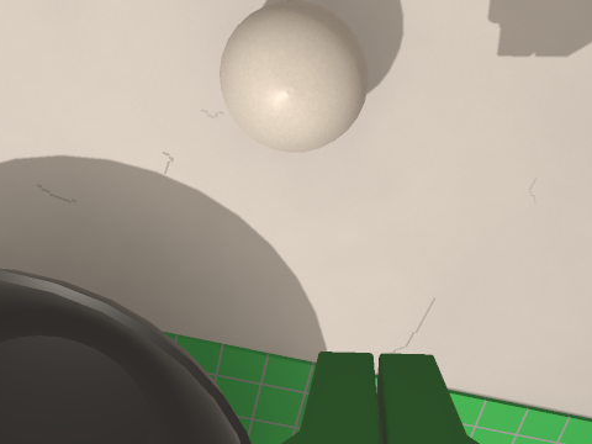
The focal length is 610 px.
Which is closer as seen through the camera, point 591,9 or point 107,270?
point 591,9

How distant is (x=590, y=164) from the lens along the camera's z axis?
19.0 cm

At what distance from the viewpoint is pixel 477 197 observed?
0.644 feet

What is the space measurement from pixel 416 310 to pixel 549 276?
0.154 ft

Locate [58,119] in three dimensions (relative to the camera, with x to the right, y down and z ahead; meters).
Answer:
(-0.073, -0.032, 0.194)

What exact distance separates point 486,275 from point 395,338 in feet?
0.129

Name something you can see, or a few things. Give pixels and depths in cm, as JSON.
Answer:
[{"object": "ball", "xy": [294, 75], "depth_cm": 14.6}]

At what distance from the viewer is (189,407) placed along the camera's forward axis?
8.57 inches

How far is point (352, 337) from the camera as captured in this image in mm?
218

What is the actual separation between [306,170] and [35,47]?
8.9 centimetres

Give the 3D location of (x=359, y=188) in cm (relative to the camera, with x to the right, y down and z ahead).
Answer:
(2.1, -1.1, 19.7)

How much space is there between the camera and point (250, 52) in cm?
14.9

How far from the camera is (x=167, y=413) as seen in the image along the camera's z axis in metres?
0.226

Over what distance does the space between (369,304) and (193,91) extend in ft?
0.303

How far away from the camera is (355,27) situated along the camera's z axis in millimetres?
179

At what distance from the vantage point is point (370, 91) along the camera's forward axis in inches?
7.30
